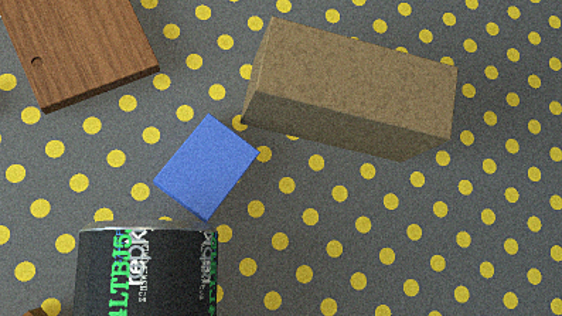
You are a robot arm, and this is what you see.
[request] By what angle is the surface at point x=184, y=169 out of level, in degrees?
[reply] 0
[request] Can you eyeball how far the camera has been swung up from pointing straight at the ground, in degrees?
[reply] 16
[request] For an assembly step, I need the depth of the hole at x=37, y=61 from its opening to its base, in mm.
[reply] 3
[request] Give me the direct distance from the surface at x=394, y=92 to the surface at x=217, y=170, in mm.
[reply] 117
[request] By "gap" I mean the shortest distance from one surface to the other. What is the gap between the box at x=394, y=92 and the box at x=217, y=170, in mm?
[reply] 11
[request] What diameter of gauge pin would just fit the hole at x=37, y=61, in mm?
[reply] 7
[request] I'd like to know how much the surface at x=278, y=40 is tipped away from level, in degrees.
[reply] 0
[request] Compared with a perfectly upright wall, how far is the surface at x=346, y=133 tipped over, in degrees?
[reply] 0
